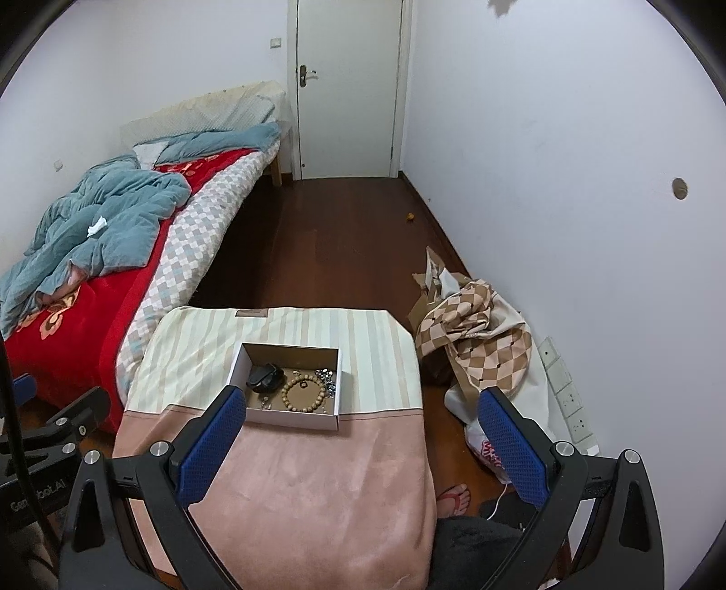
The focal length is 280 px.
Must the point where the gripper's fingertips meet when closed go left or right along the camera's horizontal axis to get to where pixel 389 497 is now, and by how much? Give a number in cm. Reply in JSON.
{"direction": "right", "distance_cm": 4.3}

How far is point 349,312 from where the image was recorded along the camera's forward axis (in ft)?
1.987

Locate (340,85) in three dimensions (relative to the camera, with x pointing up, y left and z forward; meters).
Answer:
(1.747, 0.159, 1.680)

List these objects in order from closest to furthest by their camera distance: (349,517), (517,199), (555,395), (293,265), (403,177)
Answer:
1. (349,517)
2. (555,395)
3. (517,199)
4. (293,265)
5. (403,177)

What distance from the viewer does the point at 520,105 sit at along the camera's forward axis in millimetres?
671

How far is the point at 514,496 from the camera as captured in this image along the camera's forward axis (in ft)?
2.110

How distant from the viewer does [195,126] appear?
160.1 centimetres

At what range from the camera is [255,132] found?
152.4cm

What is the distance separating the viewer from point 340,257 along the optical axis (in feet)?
4.897

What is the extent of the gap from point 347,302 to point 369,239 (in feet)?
1.746

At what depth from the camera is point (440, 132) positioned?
4.552 feet

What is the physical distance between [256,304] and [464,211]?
1.116 meters

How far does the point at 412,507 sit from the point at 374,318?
38.3 cm

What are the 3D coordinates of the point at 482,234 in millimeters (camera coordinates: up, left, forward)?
(329, -546, 1143)

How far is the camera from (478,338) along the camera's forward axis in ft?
2.841

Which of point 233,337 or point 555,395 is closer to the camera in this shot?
point 233,337

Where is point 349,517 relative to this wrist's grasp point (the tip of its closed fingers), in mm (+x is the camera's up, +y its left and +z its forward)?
(-274, 18, 201)

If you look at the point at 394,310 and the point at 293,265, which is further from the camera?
the point at 293,265

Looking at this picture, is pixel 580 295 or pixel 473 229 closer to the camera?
pixel 580 295

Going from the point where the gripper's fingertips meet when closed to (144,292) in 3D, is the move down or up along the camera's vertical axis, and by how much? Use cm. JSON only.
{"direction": "up", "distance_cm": 7.8}

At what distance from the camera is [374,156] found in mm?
2195

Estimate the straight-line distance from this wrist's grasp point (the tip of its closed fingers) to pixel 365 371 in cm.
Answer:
39.3

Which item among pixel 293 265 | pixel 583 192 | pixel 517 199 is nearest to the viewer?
pixel 583 192

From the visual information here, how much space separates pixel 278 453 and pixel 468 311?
0.671m

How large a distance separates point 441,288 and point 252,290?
2.862 feet

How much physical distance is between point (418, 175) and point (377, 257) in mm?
894

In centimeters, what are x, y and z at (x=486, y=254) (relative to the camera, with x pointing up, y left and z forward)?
(23.4, -55.3, 112.8)
